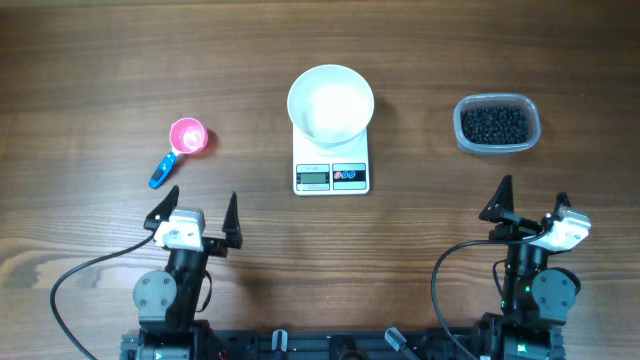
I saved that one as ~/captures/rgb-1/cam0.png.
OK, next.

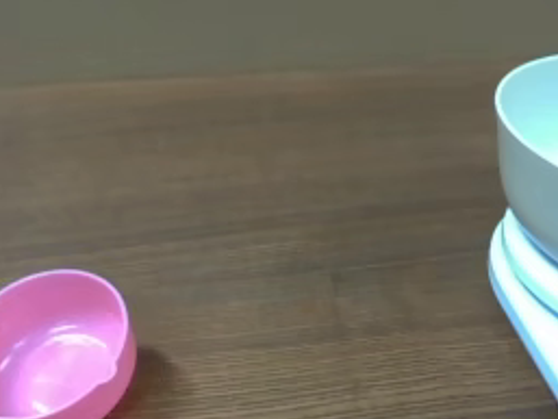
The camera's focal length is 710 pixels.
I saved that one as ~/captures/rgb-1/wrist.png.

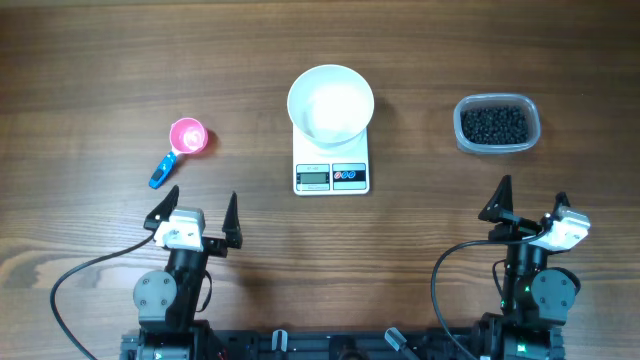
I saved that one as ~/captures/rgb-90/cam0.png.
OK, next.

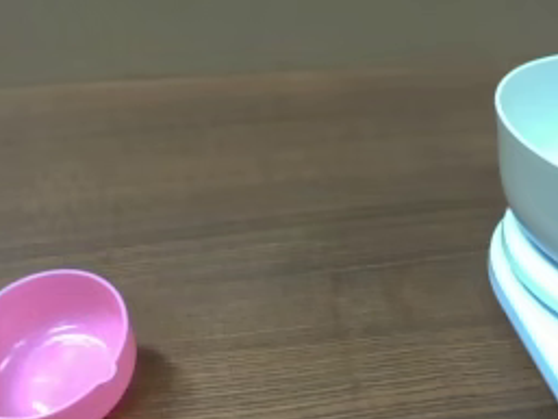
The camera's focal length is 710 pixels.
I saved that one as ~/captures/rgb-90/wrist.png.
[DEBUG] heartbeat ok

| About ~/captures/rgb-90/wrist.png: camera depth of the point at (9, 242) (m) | 0.414 |
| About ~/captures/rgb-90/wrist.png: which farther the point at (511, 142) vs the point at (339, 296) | point at (339, 296) |
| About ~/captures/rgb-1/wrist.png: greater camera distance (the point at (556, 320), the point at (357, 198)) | point at (357, 198) |
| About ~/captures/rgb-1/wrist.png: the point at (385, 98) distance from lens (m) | 0.575 |
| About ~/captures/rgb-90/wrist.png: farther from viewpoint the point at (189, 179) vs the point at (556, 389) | point at (189, 179) |
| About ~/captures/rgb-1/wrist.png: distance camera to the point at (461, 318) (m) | 0.361 |
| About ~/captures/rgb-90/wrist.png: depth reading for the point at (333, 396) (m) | 0.320 |
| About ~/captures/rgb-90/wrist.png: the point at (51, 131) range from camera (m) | 0.527 |
